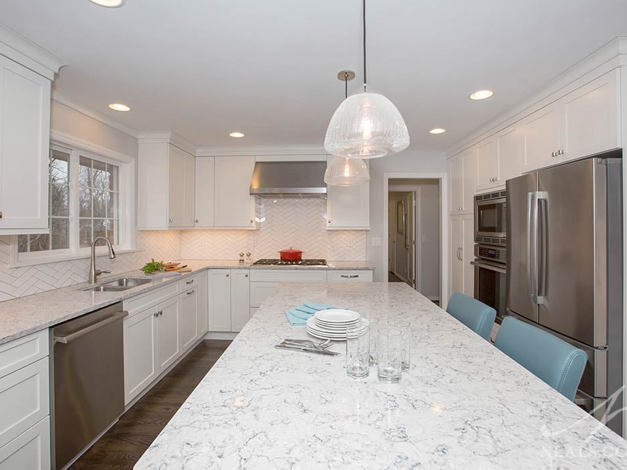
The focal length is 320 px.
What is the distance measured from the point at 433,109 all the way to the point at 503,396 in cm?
249

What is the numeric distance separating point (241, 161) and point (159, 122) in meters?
1.16

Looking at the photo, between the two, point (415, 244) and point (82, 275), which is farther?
point (415, 244)

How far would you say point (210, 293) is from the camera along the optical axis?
383 cm

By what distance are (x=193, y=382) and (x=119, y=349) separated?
35.2 inches

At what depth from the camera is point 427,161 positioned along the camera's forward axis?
14.3 ft

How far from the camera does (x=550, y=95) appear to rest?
2323 mm

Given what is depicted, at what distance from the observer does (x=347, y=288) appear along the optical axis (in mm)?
2383

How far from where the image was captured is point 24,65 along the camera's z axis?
1.75m

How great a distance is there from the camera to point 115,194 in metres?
3.21

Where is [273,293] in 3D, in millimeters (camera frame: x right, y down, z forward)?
(-285, 414, 2246)

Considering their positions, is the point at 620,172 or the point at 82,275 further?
the point at 82,275

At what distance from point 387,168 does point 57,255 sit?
3.75 metres

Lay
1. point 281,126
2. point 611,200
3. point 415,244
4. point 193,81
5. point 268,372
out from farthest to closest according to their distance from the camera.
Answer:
point 415,244, point 281,126, point 193,81, point 611,200, point 268,372

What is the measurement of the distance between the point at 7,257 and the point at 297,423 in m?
2.28

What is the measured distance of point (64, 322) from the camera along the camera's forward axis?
5.48ft

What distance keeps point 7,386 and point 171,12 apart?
6.13 ft

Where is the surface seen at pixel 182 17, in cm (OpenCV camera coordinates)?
(-65, -107, 154)

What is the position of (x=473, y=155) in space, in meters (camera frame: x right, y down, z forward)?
(1.76, -0.88, 3.52)

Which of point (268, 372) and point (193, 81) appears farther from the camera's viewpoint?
point (193, 81)

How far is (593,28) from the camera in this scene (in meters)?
1.67

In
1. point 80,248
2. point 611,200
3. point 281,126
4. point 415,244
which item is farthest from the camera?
point 415,244

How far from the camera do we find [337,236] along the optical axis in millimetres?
4329
